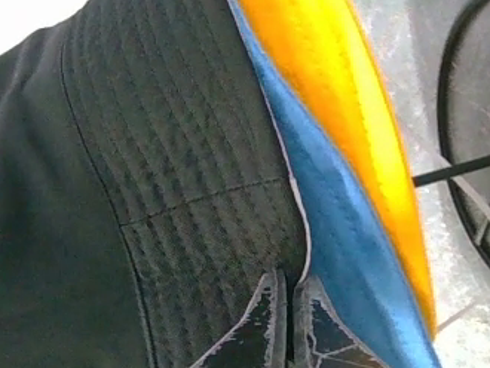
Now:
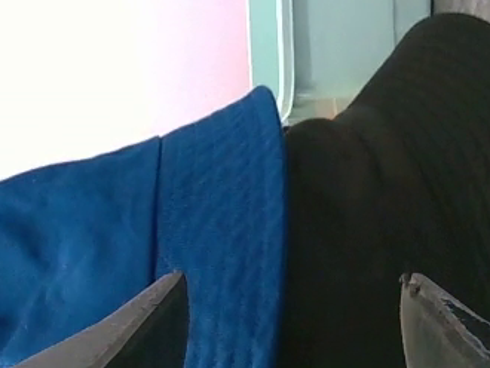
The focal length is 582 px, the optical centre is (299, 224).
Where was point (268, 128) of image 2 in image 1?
moved
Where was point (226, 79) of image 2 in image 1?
out of view
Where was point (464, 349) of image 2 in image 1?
on the gripper
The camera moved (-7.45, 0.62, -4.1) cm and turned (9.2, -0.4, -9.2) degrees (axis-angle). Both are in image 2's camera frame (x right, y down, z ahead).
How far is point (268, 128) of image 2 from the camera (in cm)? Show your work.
In image 1: it moved, so can't triangulate
Depth ≈ 21.3 cm
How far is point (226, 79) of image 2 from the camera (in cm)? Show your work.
In image 1: out of view, so can't triangulate
Depth ≈ 94.1 cm
